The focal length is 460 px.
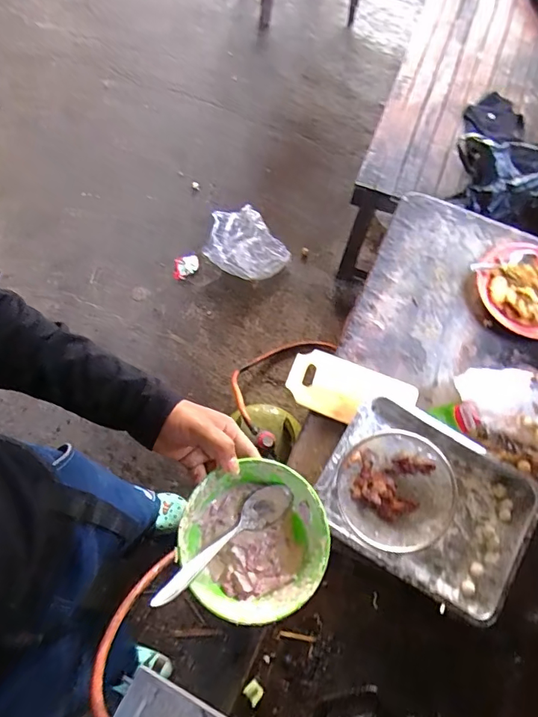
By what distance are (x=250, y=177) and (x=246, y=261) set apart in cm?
39.2

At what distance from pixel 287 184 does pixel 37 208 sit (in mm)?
909

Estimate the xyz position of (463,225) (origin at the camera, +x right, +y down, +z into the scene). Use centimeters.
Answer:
(43.0, -29.4, 102.1)

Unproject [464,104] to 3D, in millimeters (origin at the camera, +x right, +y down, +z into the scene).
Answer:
(574, -748, 1358)

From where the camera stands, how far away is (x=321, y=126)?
175.1cm

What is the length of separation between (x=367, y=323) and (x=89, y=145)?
141.6 cm

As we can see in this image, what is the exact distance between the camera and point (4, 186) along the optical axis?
168.4cm

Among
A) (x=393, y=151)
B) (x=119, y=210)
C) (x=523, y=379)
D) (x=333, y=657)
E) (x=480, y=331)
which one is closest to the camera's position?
(x=333, y=657)

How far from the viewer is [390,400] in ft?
2.678

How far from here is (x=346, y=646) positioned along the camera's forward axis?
0.743 metres

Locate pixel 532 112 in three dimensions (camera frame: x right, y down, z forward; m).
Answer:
(0.742, -0.691, 1.295)

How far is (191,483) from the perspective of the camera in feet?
4.468

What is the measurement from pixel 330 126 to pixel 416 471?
1.449 metres

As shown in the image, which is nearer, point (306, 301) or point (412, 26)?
point (306, 301)

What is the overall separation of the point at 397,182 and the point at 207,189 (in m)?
0.744

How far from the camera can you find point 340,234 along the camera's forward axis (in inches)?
65.79

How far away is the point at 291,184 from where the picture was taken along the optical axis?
5.668ft

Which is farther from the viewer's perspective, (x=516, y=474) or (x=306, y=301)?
(x=306, y=301)

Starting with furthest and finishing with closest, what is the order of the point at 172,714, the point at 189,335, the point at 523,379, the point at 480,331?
the point at 189,335, the point at 480,331, the point at 523,379, the point at 172,714

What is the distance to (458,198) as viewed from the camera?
3.760ft

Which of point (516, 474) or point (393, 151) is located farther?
point (393, 151)

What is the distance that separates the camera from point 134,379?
493mm

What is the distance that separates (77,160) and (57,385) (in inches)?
61.26
